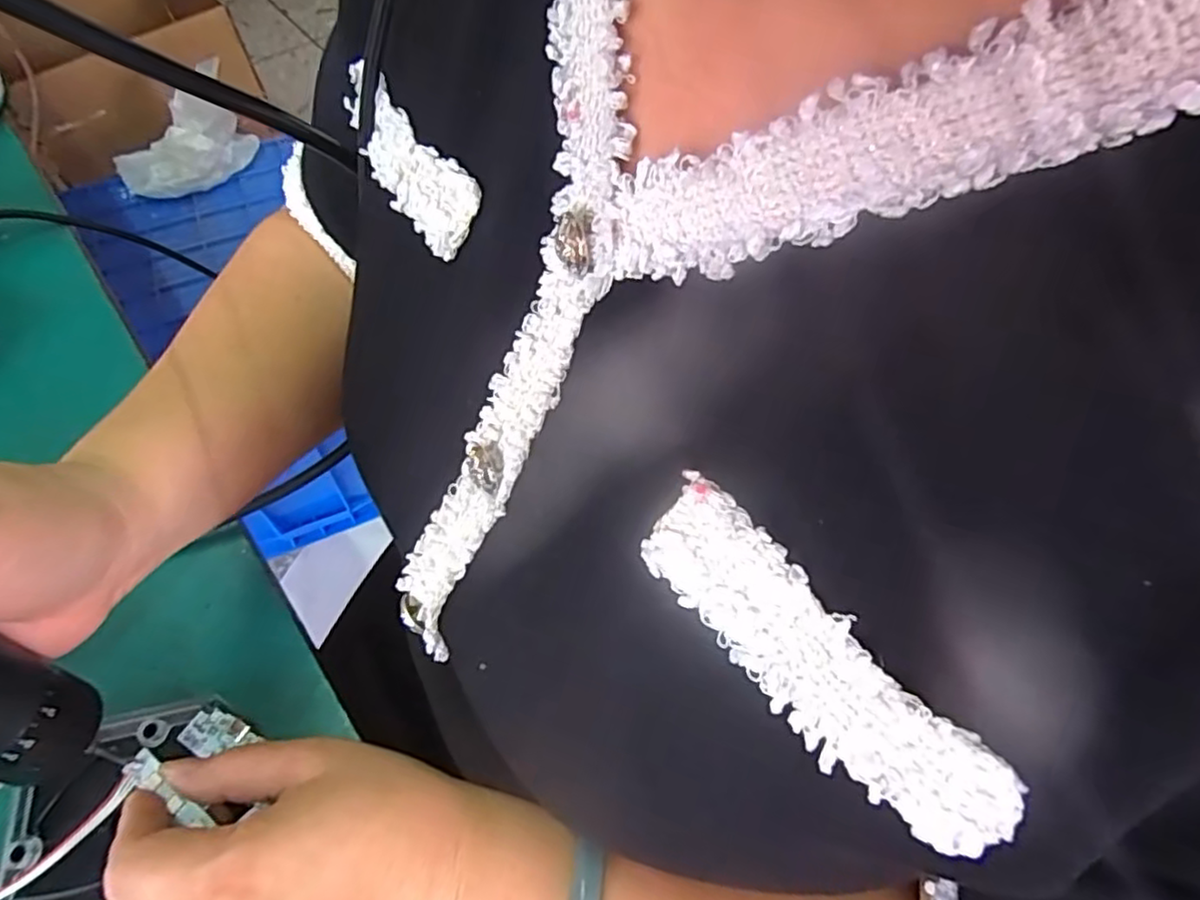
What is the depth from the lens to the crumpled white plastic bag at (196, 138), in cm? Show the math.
Edges: (223, 109), (147, 198)
True size across the view ≈ 18.5 cm
Apparent size = √((223 − 147)² + (198 − 109)²) = 117 px
Focal length ≈ 680 px
Depth = focal length × true size ÷ apparent size = 680 × 18.5 ÷ 117 = 107.5 cm
